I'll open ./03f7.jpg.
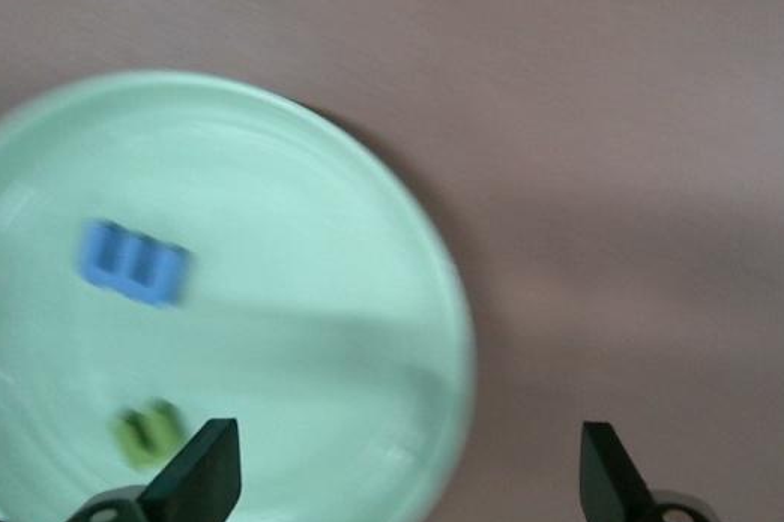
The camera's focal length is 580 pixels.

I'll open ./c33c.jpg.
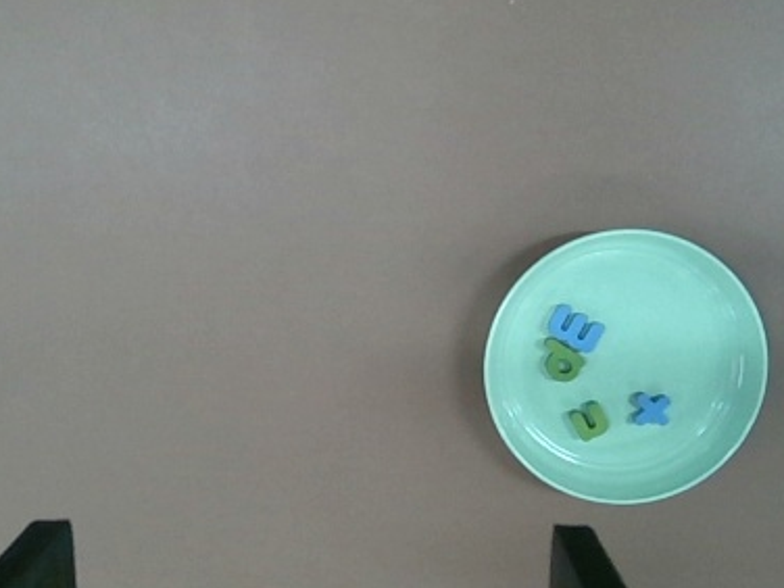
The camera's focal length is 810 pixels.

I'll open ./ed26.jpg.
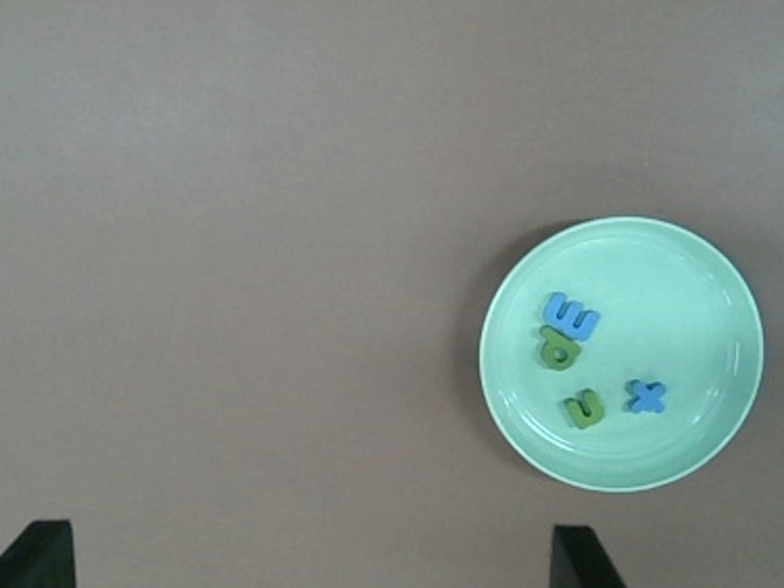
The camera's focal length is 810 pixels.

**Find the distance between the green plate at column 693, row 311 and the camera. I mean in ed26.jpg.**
Its depth is about 23.0 inches.

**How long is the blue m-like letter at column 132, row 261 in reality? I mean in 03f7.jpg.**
I'd put the blue m-like letter at column 132, row 261 at 1.5 inches.

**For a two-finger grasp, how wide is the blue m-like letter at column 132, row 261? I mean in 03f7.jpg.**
I'd say 1.0 inches.

